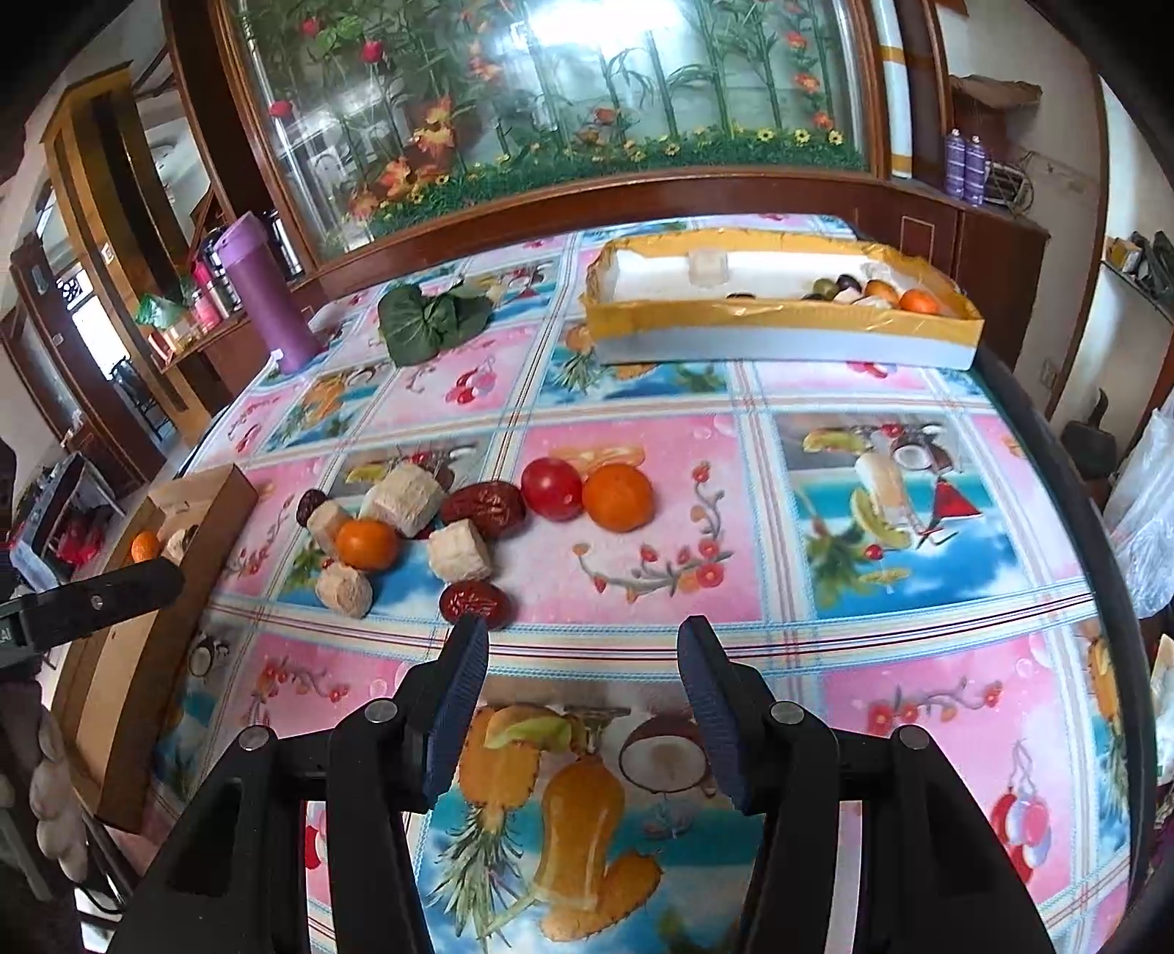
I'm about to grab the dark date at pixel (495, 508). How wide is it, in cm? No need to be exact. Something like 3 cm.
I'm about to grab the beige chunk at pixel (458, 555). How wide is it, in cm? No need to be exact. Something like 3 cm.
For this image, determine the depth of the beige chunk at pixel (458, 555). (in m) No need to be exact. Roughly 0.19 m from the viewpoint.
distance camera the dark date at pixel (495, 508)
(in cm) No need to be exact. Looks like 21 cm.
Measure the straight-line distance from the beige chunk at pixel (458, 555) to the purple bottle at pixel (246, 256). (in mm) I get 492 mm.
